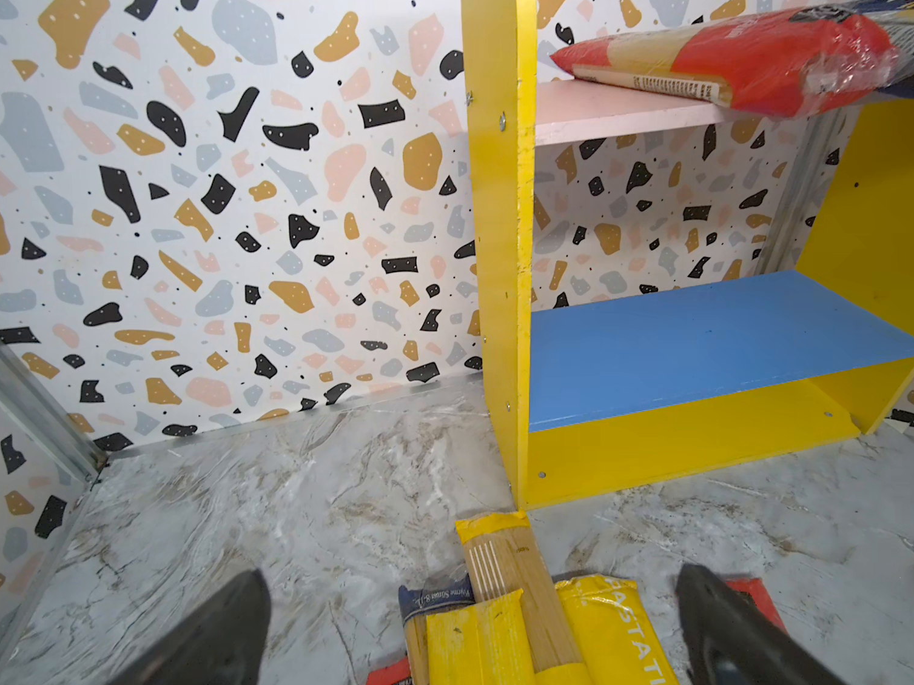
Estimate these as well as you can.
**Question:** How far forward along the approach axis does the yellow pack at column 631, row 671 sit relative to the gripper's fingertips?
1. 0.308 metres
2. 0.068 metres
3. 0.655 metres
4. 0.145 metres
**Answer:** 4. 0.145 metres

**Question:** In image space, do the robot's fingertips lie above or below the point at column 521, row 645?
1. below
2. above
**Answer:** 2. above

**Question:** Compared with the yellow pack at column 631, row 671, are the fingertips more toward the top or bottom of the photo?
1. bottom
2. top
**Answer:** 2. top

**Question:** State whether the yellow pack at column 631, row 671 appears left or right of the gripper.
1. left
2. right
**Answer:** 2. right

